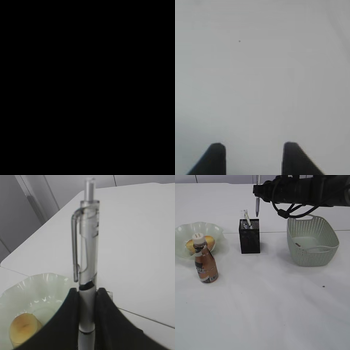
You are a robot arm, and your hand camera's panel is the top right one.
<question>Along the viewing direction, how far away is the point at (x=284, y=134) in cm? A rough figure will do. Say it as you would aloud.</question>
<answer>thirty-four centimetres</answer>
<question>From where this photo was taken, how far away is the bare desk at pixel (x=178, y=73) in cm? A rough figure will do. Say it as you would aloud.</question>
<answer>thirty-two centimetres</answer>
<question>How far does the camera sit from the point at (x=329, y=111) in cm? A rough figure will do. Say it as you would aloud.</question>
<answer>thirty-six centimetres</answer>
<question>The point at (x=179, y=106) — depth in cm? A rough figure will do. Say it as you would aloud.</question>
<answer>thirty-one centimetres</answer>
